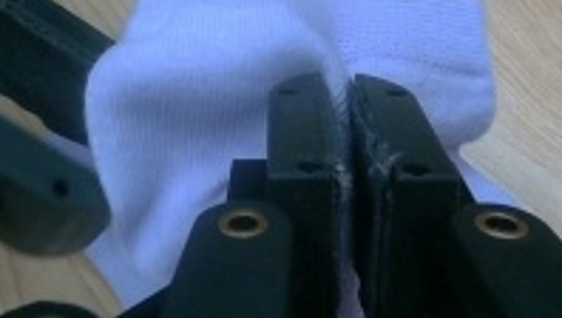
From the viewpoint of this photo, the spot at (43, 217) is 10.4 cm away.
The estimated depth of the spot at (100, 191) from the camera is 9.4 cm.
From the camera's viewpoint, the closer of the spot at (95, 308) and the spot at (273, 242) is the spot at (273, 242).
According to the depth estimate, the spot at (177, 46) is 9.0 cm from the camera.
